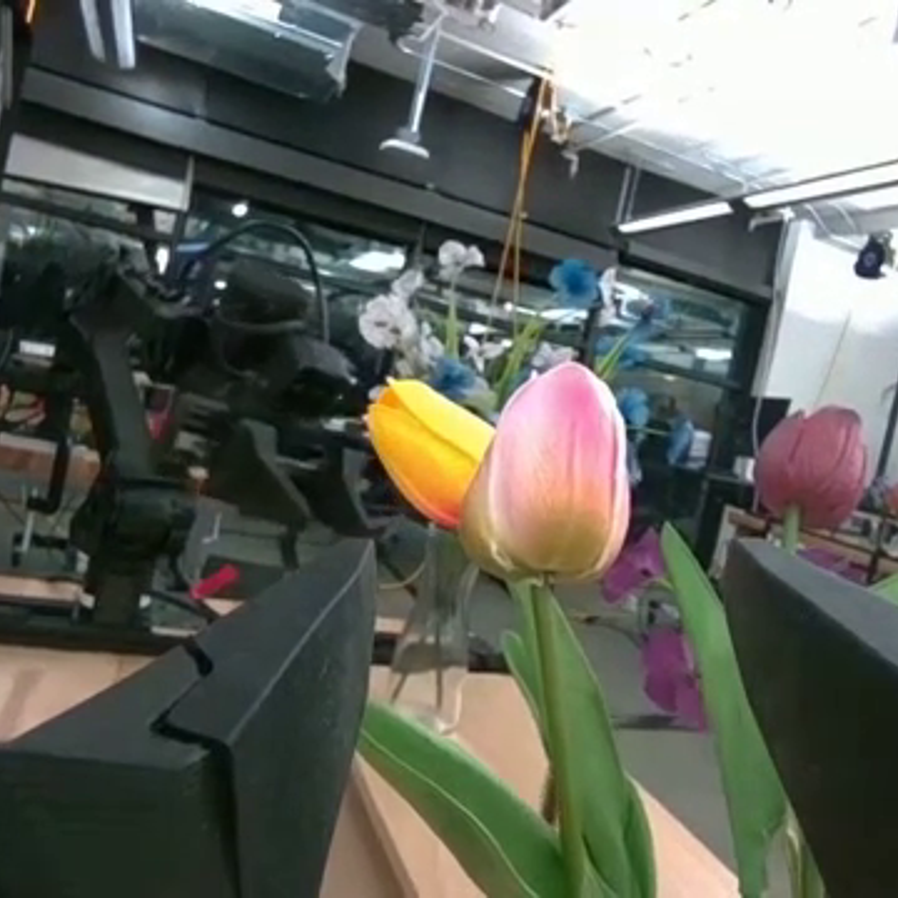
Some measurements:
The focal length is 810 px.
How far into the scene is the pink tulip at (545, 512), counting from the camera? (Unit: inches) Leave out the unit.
6.5
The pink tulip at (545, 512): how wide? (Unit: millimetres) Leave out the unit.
32
